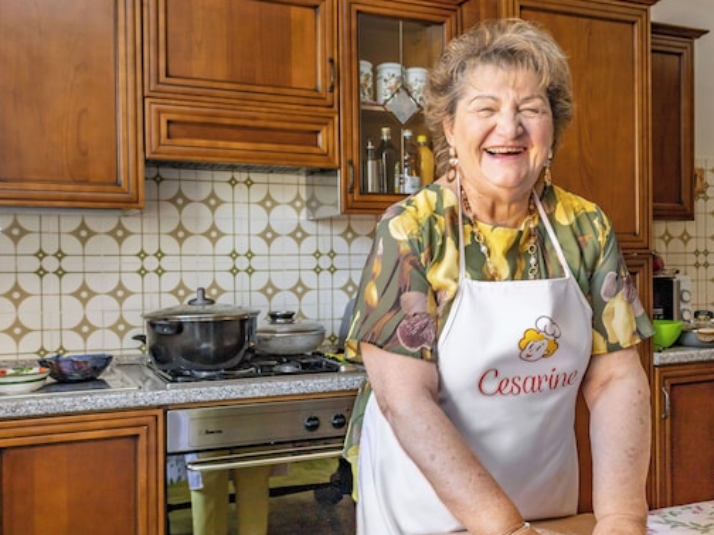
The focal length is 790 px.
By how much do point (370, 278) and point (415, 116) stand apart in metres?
1.67

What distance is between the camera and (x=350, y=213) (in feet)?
8.94

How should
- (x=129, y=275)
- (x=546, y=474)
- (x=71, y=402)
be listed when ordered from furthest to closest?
(x=129, y=275)
(x=71, y=402)
(x=546, y=474)

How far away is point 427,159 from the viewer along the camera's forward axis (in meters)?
2.85

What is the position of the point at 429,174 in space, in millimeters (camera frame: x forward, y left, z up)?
(2863, -265, 337)

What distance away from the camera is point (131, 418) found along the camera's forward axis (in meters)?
2.15

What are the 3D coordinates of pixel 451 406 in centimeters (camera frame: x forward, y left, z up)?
(139, -17, -24)

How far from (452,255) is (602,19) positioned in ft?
6.22

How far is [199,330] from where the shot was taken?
2.33 metres

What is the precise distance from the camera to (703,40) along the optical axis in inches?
148

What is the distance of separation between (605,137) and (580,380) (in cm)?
166

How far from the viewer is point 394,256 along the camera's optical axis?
130 centimetres

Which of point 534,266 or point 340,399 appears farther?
point 340,399

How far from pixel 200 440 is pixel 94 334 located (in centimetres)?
73

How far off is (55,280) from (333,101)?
111 cm

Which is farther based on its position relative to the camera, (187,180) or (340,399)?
(187,180)

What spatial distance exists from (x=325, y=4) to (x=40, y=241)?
4.04 ft

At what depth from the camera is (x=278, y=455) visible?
2.31 meters

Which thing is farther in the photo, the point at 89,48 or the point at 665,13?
the point at 665,13

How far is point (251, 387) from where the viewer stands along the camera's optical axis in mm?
2276

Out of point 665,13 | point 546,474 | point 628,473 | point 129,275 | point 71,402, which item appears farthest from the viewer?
point 665,13

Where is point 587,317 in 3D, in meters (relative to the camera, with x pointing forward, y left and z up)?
(1.38, -0.40, -0.09)

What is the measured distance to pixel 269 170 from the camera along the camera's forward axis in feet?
9.46
